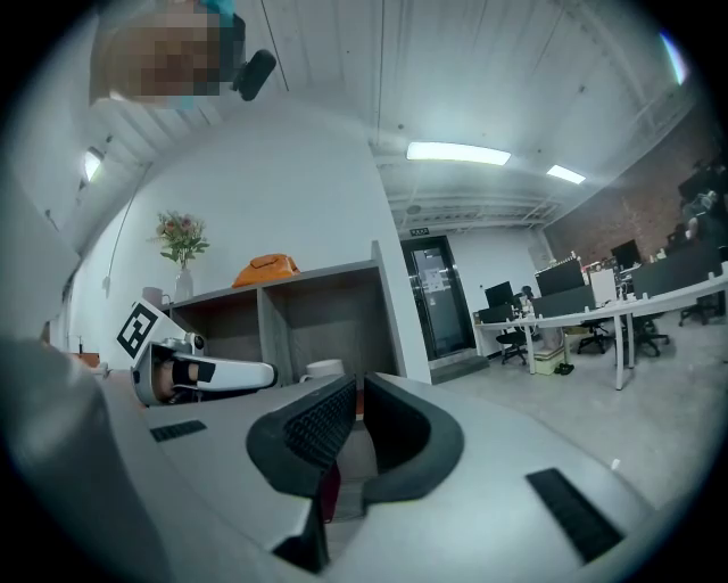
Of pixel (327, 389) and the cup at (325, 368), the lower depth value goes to pixel (327, 389).
